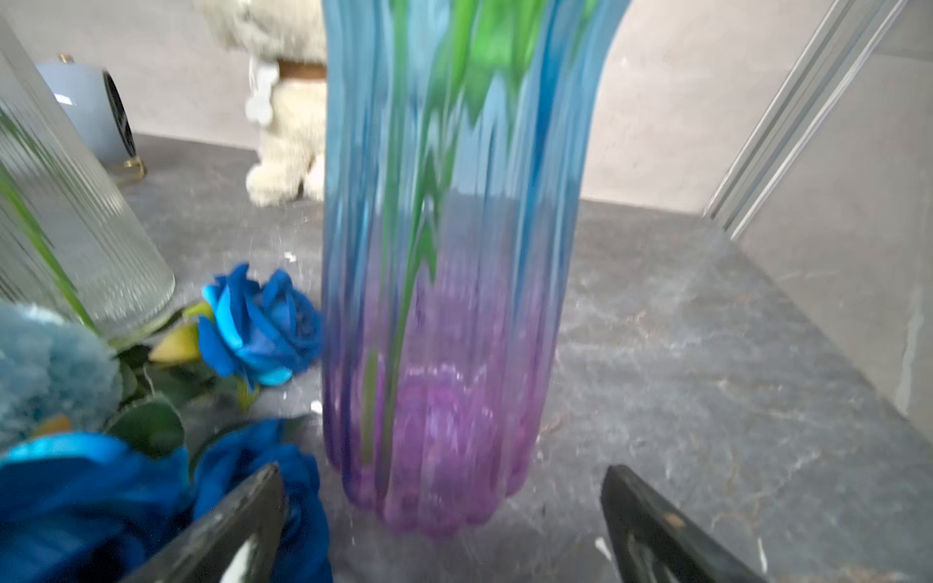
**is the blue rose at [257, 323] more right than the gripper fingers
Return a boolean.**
False

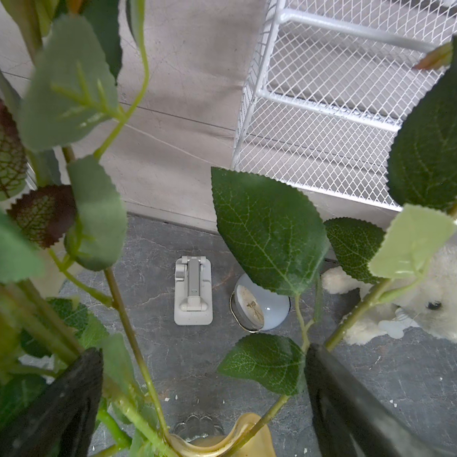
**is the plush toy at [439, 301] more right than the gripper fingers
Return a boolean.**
True

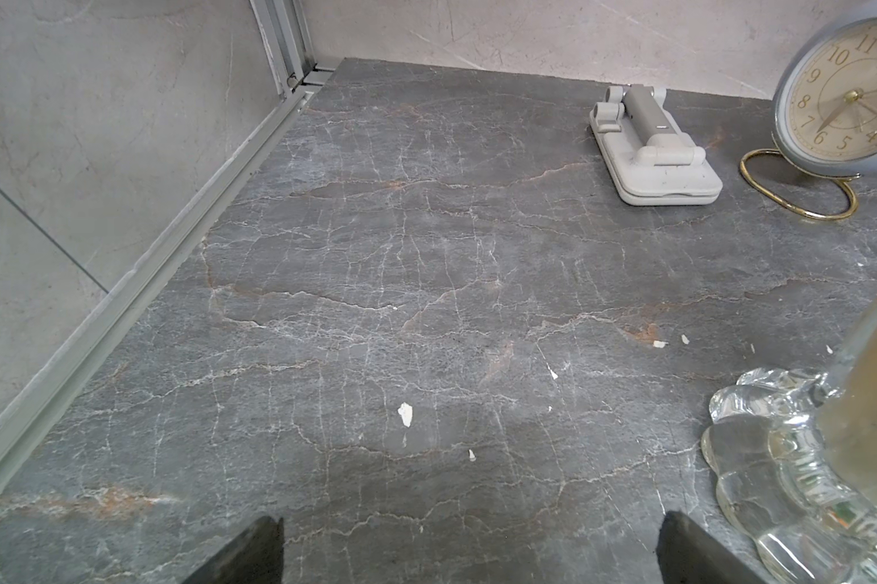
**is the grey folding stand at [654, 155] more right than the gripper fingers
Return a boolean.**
True

